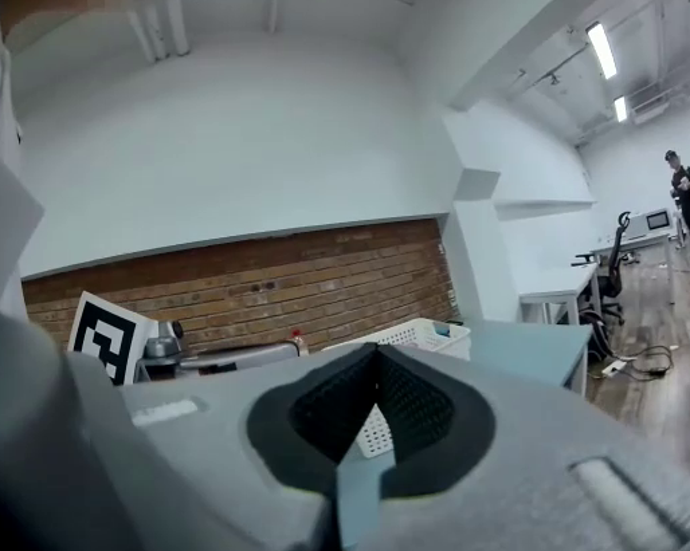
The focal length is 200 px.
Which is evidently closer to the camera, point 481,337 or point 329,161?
point 481,337

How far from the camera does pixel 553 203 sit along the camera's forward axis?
64.60 inches

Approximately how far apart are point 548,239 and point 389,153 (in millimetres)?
2186

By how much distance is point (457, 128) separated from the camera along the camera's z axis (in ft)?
3.045

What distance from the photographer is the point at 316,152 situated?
0.915 metres

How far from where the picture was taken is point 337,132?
0.953m

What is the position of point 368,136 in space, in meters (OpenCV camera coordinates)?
(0.118, -0.803, 1.000)

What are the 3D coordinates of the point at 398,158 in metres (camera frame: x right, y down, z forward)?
(0.300, -0.682, 1.037)

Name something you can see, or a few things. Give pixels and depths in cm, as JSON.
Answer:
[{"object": "basket", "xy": [416, 337], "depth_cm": 66.6}]

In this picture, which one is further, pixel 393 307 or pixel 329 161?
pixel 393 307

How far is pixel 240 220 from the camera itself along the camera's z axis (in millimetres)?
812

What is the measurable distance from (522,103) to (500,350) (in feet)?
11.745

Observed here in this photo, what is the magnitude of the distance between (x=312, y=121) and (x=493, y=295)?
4.849 ft

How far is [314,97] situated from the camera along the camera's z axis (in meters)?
0.932

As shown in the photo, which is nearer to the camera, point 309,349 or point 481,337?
point 481,337

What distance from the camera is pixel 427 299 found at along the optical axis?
1.163 meters

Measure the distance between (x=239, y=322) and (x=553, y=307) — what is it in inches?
106.31

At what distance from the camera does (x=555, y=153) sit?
1855 millimetres
